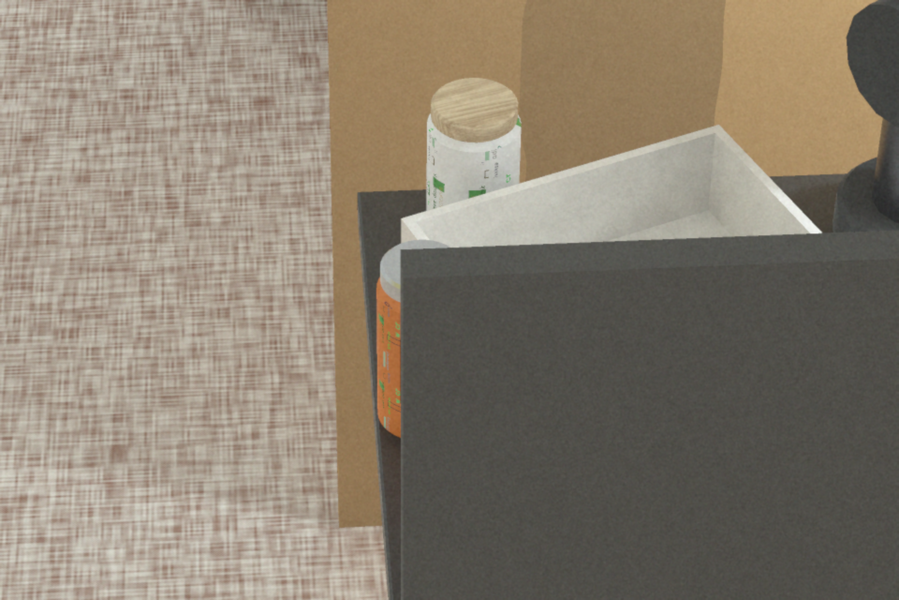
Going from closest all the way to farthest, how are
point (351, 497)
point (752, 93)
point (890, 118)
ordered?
point (890, 118)
point (752, 93)
point (351, 497)

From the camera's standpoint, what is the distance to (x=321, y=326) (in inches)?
117.17

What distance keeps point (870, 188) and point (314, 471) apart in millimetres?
942

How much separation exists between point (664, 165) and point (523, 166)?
0.476 meters

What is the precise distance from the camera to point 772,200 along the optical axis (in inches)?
76.69

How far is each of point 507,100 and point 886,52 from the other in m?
0.271

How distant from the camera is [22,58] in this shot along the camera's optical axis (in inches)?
132.33

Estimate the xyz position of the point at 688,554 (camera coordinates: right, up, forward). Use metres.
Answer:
(0.115, -0.123, 1.310)

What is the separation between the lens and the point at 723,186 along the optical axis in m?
2.012

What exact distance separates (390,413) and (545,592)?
1.736 ft

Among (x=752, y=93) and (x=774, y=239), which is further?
(x=752, y=93)

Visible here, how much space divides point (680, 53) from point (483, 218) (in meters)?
0.511

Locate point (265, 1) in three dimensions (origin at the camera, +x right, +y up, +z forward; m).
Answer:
(-0.235, 0.380, 3.464)

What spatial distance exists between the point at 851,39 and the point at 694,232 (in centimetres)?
19.9

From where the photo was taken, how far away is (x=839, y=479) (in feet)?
4.215

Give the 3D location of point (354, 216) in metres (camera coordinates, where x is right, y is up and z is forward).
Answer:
(-0.087, 0.077, 2.484)

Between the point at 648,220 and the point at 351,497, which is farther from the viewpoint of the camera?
the point at 351,497

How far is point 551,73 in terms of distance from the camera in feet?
7.867

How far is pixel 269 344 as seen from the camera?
295.2 cm

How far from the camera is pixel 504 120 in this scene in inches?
76.22

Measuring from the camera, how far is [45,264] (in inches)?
120.20

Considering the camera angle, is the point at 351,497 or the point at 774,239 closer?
the point at 774,239

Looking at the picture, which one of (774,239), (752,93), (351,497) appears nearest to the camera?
(774,239)
